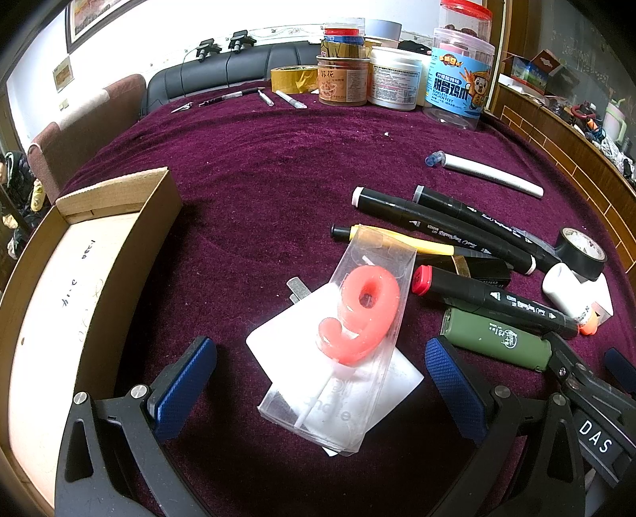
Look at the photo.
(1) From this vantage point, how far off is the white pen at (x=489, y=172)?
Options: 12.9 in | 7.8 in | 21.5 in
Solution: 7.8 in
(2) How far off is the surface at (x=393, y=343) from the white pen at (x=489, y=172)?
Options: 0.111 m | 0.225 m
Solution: 0.225 m
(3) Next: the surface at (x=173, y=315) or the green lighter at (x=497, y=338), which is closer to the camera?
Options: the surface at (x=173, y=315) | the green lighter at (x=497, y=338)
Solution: the green lighter at (x=497, y=338)
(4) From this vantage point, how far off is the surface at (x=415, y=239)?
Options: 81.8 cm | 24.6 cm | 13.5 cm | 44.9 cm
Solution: 13.5 cm
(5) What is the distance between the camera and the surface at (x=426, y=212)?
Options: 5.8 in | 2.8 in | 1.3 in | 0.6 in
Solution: 5.8 in
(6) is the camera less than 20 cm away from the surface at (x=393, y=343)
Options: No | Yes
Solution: Yes
